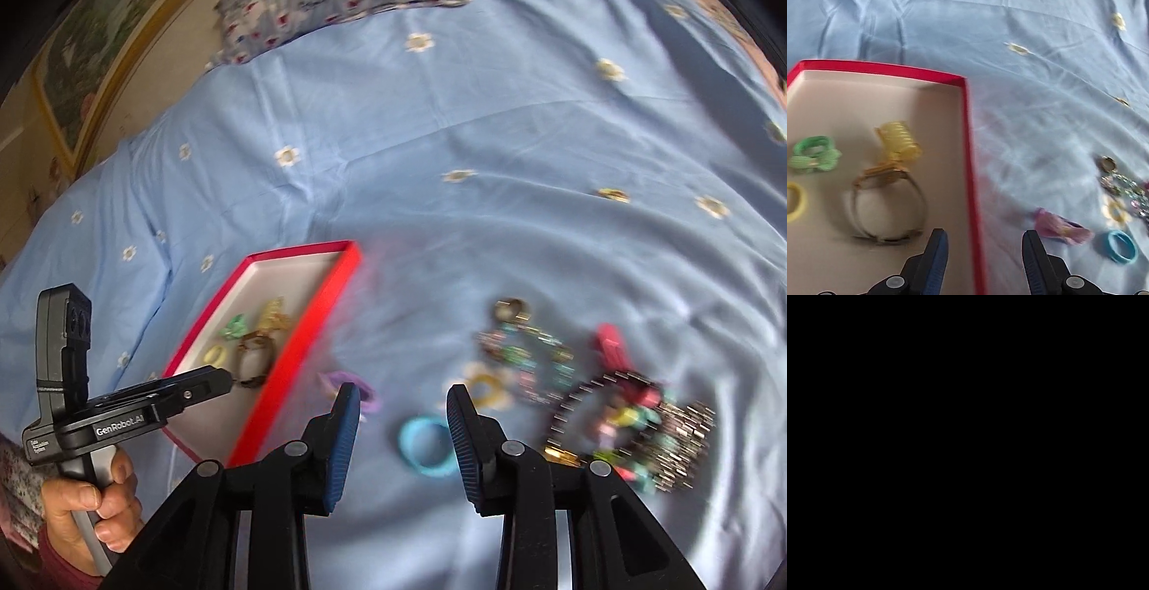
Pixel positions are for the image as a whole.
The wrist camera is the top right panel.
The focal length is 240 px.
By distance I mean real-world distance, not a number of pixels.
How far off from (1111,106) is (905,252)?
36.0cm

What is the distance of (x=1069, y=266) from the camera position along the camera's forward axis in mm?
168

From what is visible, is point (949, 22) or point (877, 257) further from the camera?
point (949, 22)

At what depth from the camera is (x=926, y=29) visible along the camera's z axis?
37.2 cm

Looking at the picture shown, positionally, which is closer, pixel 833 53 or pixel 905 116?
pixel 905 116

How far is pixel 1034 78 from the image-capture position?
342mm

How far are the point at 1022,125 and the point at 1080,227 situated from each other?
0.14m

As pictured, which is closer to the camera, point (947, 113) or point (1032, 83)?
point (947, 113)

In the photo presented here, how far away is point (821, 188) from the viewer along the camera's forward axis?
0.17 meters

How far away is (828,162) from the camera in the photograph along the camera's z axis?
0.572 feet

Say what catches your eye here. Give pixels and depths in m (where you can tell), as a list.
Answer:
- yellow spiral tie [899,142]
- purple tie [1060,229]
- red-rimmed box [970,158]: 0.198 m
- green hair tie [814,155]
- metal bangle [889,209]
- blue ring [1121,245]

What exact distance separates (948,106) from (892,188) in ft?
0.39

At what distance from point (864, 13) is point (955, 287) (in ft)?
1.37

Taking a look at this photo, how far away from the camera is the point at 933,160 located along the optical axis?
0.714 feet

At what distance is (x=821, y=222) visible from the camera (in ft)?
0.51

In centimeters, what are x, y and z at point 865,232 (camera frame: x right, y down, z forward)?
(-7.5, 5.9, 15.8)

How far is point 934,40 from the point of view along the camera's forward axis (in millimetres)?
355

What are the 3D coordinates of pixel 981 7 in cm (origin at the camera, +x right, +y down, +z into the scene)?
(2.2, -26.9, 41.2)
